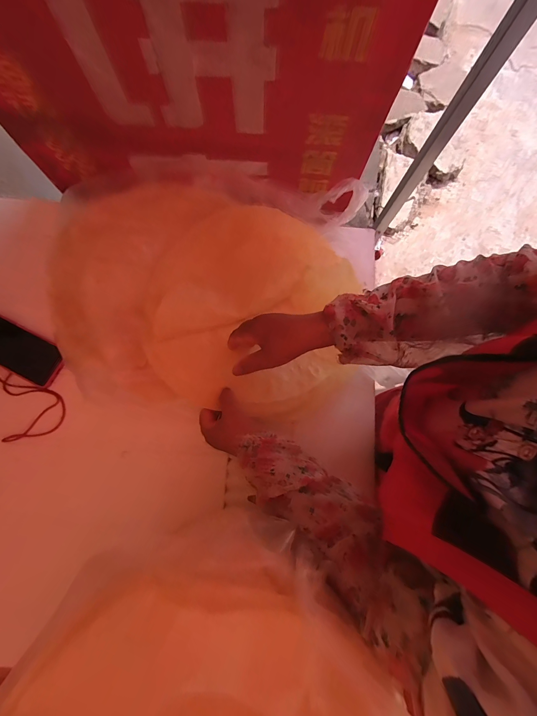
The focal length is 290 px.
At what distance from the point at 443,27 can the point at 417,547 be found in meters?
2.762

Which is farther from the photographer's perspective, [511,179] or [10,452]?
[511,179]

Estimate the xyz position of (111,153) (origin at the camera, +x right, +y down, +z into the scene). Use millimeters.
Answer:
(-272, -353, 506)

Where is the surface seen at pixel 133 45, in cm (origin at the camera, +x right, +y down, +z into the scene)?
(-16.4, -37.9, 35.4)

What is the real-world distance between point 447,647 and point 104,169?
0.733 metres

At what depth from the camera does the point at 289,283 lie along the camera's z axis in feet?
1.574

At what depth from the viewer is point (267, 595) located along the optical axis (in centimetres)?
25.3

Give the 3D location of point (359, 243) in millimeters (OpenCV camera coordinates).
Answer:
(179, -223, 572)

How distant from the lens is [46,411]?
0.497 m

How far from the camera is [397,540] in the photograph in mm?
234

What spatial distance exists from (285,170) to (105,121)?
0.294m

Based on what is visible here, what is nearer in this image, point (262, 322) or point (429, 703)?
point (429, 703)

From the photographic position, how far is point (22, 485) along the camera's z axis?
467 mm

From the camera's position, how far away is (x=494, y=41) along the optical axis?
22.64 inches

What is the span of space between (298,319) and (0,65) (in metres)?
0.516

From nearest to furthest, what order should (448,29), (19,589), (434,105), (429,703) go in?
(429,703) → (19,589) → (434,105) → (448,29)

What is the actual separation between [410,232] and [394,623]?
1612 mm

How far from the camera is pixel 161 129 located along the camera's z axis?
0.458 metres

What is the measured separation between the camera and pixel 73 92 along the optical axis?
0.410 m

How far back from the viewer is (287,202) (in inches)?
19.96

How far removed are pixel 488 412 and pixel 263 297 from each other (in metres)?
0.341

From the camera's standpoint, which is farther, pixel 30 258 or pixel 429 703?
pixel 30 258

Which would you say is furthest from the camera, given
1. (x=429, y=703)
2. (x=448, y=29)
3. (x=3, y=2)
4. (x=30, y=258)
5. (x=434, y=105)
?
(x=448, y=29)
